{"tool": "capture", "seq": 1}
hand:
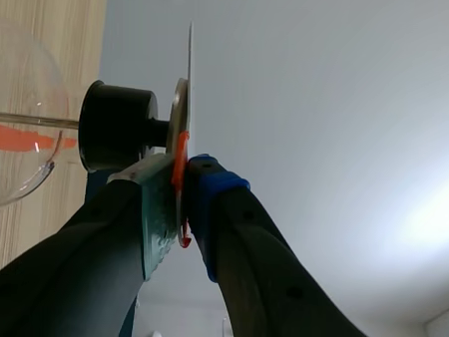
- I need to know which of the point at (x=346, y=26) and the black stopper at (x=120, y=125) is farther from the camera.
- the point at (x=346, y=26)
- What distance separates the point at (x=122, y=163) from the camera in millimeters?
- 162 millimeters
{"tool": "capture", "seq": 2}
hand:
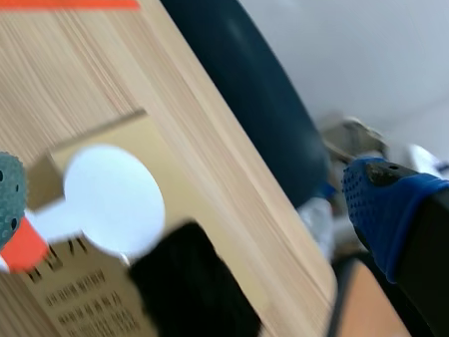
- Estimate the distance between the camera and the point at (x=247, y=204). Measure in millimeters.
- 535 millimeters
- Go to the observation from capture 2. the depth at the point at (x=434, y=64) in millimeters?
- 2058 millimeters
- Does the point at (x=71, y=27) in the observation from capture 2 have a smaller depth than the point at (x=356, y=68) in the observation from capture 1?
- yes
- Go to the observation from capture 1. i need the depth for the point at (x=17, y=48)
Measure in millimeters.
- 312 millimeters
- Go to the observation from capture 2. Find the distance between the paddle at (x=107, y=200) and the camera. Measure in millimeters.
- 238 millimeters
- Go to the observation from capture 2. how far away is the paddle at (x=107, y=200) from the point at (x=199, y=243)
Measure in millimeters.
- 69 millimeters
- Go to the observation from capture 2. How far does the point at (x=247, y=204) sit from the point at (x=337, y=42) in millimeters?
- 1428 millimeters
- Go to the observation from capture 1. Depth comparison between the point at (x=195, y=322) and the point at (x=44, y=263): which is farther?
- the point at (x=195, y=322)
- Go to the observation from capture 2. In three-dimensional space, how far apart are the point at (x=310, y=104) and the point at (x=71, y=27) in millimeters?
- 1854 millimeters
